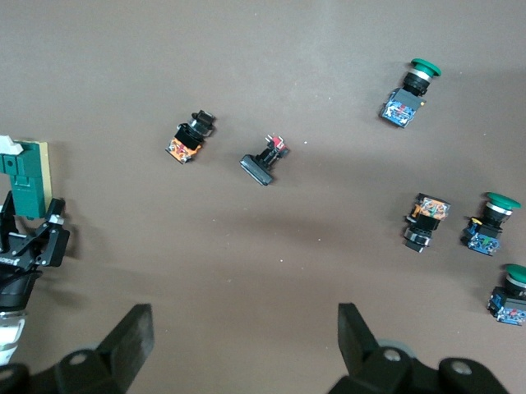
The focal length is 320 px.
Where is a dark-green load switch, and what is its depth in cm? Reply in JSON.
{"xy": [25, 160], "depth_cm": 46.8}
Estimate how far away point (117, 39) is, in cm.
44.5
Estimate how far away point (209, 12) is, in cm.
42.0
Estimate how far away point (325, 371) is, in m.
0.535
